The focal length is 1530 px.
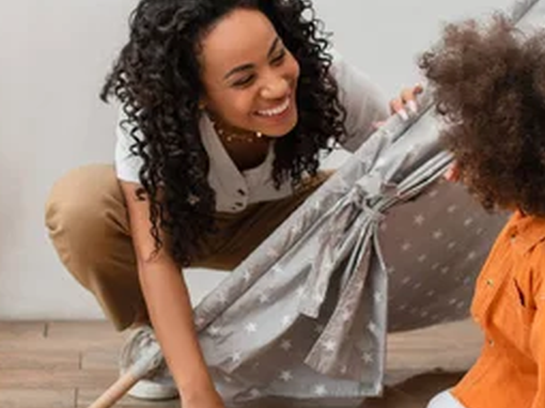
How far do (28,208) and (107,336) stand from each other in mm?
378

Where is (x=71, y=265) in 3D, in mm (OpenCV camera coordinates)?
(-372, 115, 2855)

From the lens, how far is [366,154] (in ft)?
8.30

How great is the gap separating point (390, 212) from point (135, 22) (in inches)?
21.3

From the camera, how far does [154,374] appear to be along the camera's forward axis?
8.95 ft

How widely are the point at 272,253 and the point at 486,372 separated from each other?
1.36 ft

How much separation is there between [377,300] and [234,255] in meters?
0.48

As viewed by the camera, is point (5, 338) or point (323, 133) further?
point (5, 338)

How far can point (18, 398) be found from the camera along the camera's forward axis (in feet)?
9.35

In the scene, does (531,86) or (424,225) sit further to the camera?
(424,225)

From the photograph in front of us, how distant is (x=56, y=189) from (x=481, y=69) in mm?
985

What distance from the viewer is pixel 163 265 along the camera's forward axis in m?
2.63

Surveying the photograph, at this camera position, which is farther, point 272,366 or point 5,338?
point 5,338

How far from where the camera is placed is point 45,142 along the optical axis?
139 inches

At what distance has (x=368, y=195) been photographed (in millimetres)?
2509

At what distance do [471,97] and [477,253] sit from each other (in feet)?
2.36

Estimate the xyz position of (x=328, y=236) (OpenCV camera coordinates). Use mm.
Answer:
(92, 53, 2539)

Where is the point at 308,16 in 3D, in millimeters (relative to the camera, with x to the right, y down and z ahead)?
(84, -435, 3547)

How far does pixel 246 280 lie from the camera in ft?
8.58

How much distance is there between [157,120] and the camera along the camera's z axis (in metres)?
2.58

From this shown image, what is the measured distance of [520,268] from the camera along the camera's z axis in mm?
2313

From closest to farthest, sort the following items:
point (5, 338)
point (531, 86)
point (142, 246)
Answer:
1. point (531, 86)
2. point (142, 246)
3. point (5, 338)

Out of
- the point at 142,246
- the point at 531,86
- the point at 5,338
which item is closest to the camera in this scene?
the point at 531,86
